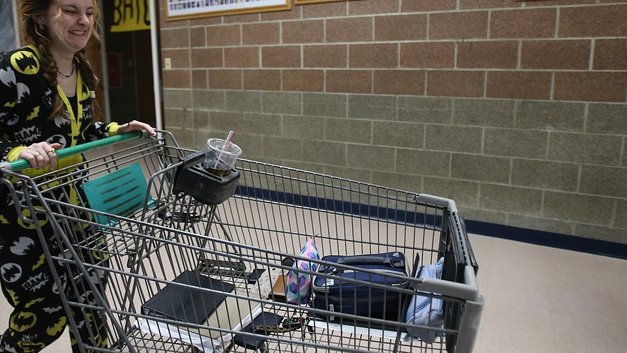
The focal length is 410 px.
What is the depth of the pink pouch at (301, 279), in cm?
119.6
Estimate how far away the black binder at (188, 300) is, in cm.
122.7
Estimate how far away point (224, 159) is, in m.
1.152
